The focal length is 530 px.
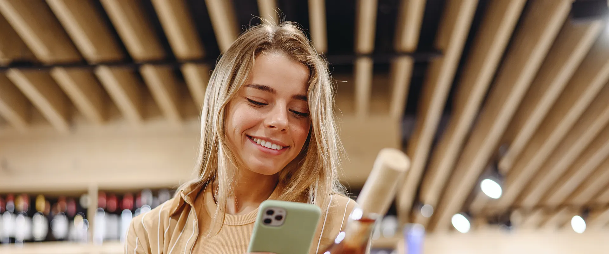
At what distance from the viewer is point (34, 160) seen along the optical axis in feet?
15.3

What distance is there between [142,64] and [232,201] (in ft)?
8.66

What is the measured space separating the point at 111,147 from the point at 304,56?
3924 mm

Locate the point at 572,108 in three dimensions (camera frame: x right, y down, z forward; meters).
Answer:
(1.99, -0.14, 3.93)

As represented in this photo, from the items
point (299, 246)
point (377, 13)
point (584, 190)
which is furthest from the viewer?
point (584, 190)

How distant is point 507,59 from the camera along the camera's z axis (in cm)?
381

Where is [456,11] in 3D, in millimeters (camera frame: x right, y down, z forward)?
(890, -678, 3098)

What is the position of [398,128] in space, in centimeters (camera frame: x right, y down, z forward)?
(82, 1, 459)

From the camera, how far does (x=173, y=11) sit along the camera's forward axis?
3176 mm

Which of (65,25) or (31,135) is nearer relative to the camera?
(65,25)

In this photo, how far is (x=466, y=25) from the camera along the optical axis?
3100mm

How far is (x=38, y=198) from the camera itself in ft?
15.5

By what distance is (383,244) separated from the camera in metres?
5.94

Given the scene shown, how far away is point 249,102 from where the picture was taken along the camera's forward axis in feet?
3.56

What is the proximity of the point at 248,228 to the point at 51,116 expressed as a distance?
379 centimetres

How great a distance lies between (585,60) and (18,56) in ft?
13.0

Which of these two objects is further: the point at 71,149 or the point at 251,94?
the point at 71,149

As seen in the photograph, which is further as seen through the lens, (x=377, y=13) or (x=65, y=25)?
(x=377, y=13)

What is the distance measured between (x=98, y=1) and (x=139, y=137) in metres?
1.53

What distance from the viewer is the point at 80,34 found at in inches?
128

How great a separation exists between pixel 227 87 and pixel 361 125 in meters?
3.55

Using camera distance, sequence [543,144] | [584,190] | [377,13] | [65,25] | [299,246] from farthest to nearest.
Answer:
[584,190], [543,144], [377,13], [65,25], [299,246]

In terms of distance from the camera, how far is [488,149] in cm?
464
